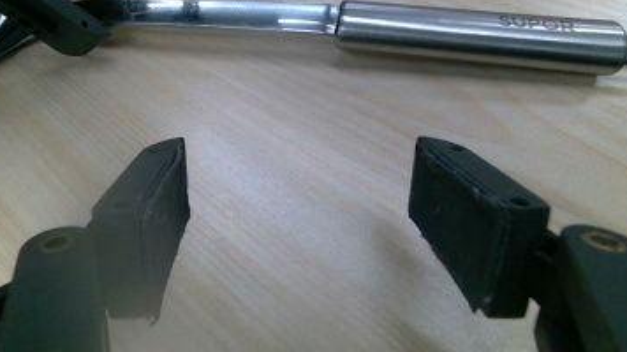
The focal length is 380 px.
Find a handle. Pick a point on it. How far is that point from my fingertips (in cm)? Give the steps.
Where the fingertips would meet: at (295, 162), depth ≈ 11.2 cm
Handle: at (546, 43), depth ≈ 13.7 cm
Ahead = object depth - fingertip depth = 13.7 - 11.2 = 2.5 cm
Right of the fingertips ≈ 9.3 cm
Down from the fingertips ≈ -4.2 cm
Total distance = √(ahead² + right² + down²) = √(2.5² + 9.3² + (-4.2)²) = 10.5 cm
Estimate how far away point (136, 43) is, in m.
0.177
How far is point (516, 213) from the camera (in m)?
0.065
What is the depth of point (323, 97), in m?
0.151
